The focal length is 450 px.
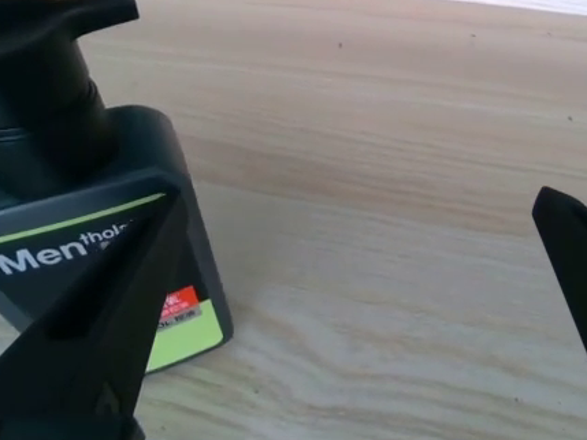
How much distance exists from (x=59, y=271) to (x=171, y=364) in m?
0.074

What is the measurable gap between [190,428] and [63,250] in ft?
0.296

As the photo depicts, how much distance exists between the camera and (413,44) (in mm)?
341

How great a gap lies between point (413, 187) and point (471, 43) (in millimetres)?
165

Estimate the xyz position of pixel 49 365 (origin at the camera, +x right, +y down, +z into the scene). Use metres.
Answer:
(-0.038, 0.023, 0.072)

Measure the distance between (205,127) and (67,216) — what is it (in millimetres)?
176

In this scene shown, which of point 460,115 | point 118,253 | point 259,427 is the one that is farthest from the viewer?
point 460,115

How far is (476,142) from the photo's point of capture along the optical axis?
269 mm

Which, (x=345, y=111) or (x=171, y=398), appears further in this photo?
(x=345, y=111)

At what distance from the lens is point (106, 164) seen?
0.128 metres

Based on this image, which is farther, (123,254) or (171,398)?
(171,398)

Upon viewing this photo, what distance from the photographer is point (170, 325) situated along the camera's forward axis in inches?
6.90

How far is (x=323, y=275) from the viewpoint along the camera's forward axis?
0.717ft

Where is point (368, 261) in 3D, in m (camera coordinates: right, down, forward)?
(0.038, 0.021, 0.222)

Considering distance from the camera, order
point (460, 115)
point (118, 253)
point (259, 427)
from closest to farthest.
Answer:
1. point (118, 253)
2. point (259, 427)
3. point (460, 115)

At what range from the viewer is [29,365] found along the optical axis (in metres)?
0.072

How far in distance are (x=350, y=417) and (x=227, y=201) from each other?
0.426 feet

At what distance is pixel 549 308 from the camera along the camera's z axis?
0.198 m

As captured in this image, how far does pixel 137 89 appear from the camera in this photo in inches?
12.86

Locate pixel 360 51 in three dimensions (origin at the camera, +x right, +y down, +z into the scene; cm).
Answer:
(5.2, -12.9, 33.8)

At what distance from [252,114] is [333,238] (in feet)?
0.376

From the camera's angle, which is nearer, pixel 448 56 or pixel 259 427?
pixel 259 427

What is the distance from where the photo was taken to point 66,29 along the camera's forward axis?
110 millimetres
